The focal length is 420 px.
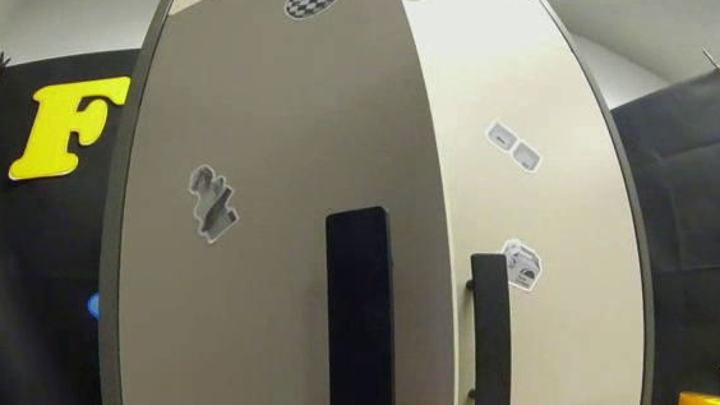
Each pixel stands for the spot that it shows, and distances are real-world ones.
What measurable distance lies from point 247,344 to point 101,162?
2.630 ft

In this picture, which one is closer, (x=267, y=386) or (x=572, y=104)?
(x=267, y=386)

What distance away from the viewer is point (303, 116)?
0.276m

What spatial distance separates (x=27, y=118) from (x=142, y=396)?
96.1 centimetres

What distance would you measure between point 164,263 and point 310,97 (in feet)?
0.580

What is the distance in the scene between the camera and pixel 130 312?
282mm

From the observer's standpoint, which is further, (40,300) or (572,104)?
(40,300)

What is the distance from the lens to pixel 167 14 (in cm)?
42.4

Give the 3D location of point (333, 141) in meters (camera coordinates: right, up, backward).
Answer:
(-0.016, 0.045, -0.259)

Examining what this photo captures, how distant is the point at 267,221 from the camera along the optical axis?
0.258 meters

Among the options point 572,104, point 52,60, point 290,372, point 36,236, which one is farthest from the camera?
point 52,60

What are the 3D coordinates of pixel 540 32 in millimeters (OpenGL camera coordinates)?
(235, 268, -459)

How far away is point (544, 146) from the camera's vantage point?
371 mm

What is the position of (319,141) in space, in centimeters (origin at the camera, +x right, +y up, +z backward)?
(-2.5, 4.6, -26.3)

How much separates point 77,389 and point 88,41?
110.9cm

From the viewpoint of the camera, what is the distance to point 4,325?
1.924 feet

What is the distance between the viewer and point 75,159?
0.788 metres

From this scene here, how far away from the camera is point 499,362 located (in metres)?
0.239

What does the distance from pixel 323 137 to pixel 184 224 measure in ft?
0.419

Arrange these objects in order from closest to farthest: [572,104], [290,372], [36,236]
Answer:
[290,372] < [572,104] < [36,236]

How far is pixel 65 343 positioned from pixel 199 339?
0.660m

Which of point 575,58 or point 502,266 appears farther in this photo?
point 575,58

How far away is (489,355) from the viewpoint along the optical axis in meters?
0.240
